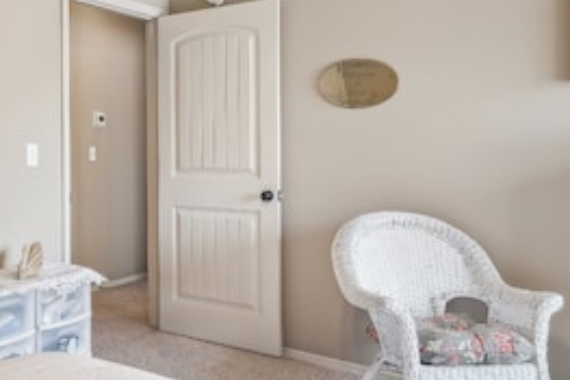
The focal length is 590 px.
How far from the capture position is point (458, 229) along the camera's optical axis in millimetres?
3132

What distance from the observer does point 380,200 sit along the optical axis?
3.30 meters

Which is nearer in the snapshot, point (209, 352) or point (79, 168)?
point (209, 352)

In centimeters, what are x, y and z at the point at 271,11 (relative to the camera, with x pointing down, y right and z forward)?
(-101, -9, 336)

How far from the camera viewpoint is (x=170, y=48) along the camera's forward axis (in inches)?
143

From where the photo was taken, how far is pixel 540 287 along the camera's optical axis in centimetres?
303

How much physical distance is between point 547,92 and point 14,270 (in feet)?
8.34

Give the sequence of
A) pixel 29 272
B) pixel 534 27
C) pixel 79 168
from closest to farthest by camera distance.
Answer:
pixel 29 272, pixel 534 27, pixel 79 168

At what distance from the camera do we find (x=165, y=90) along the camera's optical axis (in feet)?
12.0

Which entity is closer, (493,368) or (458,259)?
(493,368)

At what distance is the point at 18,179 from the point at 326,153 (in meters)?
1.69

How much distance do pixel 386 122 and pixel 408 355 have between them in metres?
1.28

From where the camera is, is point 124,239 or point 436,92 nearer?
point 436,92

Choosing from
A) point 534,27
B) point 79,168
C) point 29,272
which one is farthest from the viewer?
point 79,168

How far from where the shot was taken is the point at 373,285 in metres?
2.91

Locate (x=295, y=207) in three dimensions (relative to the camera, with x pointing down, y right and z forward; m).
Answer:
(0.09, 0.03, 3.51)

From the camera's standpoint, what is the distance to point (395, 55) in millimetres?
3224

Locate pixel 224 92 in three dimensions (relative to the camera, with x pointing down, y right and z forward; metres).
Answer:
(-0.59, -0.38, 3.51)

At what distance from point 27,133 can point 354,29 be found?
1.83 metres

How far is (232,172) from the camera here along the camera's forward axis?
353cm

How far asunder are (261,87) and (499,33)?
119cm

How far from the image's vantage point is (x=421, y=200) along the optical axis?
10.5 feet

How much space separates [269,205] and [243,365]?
90 cm
